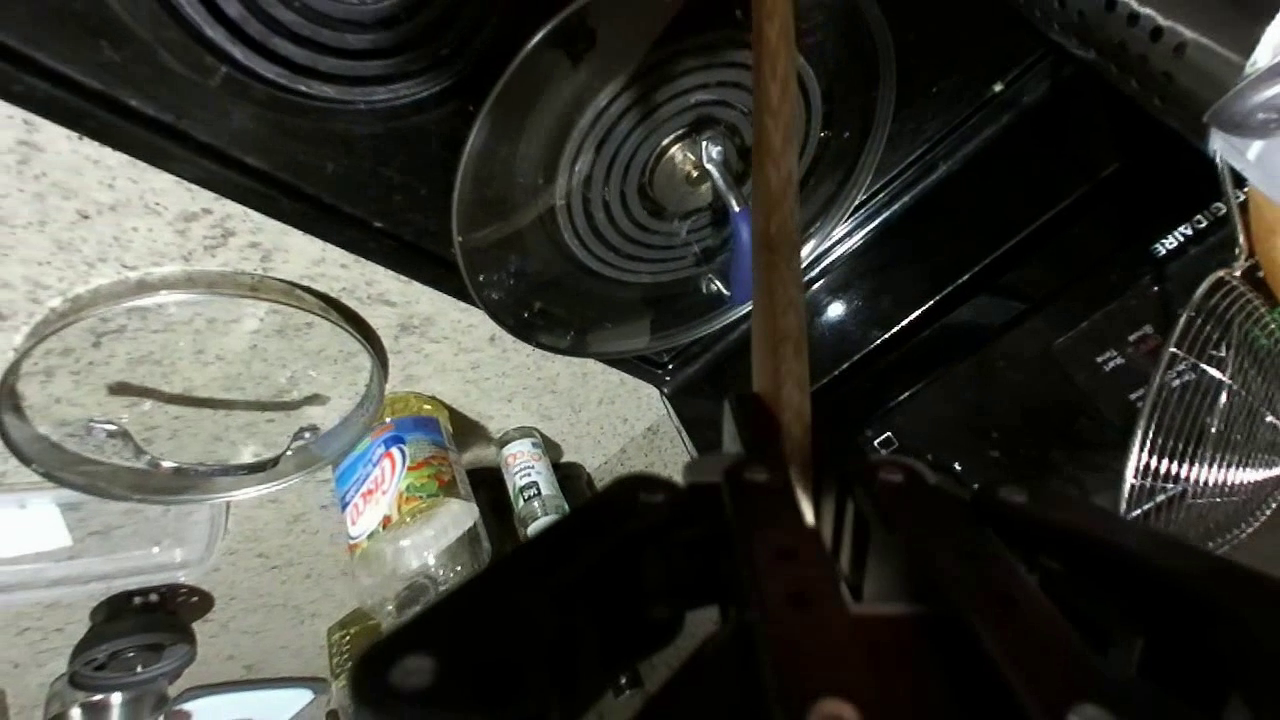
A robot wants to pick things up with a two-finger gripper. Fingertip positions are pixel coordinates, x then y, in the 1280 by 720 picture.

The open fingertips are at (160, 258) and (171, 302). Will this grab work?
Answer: Yes

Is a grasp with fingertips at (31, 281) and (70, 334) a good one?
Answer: No

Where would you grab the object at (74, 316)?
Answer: [[177, 252], [209, 305]]

